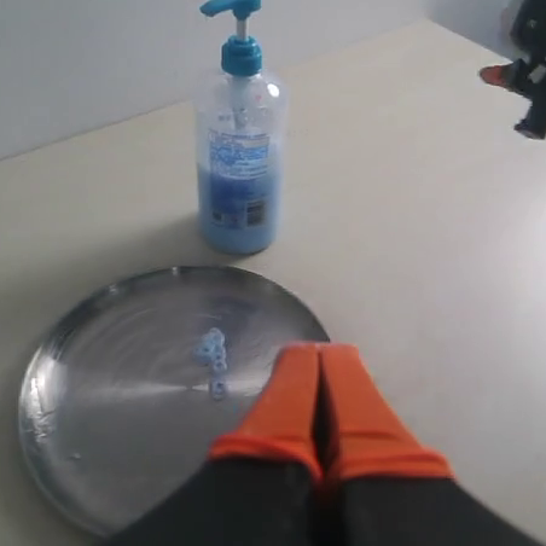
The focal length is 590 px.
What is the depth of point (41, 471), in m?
0.423
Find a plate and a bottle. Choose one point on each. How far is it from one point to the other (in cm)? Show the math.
Plate: at (122, 414), depth ≈ 46.7 cm
Bottle: at (240, 106), depth ≈ 51.3 cm
Offset in the image plane ≈ 26.5 cm
Depth offset = 51.3 - 46.7 = 4.6 cm
Straight-line distance = sqrt(offset in the image plane^2 + depth offset^2) = sqrt(26.5^2 + 4.6^2) = 26.9 cm
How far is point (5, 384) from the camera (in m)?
0.483
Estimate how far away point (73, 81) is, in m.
0.697
